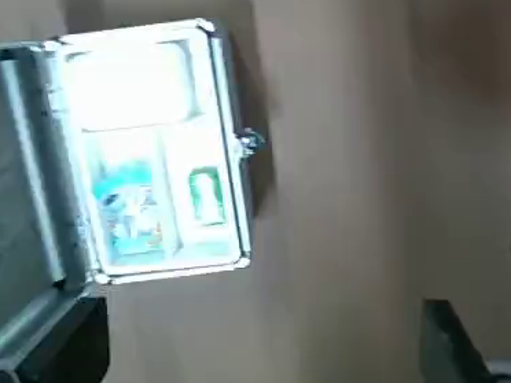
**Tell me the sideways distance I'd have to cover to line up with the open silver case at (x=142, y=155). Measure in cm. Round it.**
left 15 cm

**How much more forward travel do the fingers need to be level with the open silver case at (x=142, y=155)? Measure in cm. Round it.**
38 cm

